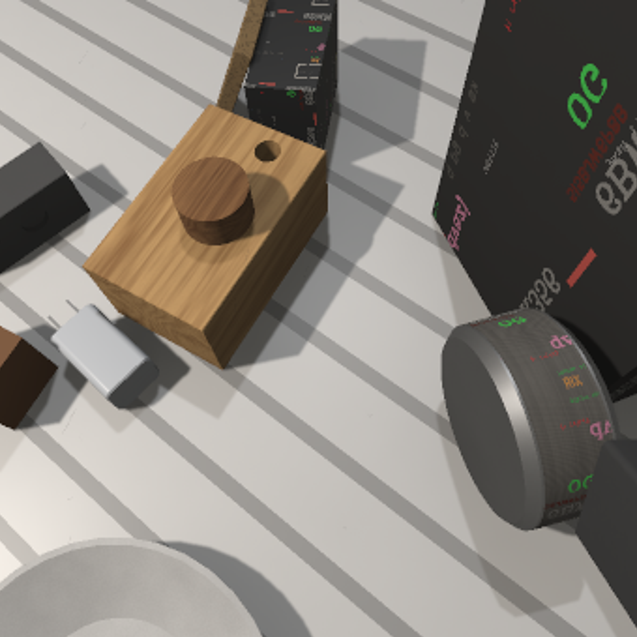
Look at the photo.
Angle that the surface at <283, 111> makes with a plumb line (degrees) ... 0°
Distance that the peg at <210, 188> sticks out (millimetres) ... 19 mm
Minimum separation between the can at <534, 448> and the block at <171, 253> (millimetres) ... 94 mm
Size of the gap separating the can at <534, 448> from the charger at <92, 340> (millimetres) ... 139 mm
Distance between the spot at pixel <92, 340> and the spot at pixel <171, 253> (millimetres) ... 61 mm
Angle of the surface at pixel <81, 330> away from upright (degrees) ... 90°
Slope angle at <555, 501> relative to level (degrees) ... 58°
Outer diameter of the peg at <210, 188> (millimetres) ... 35 mm
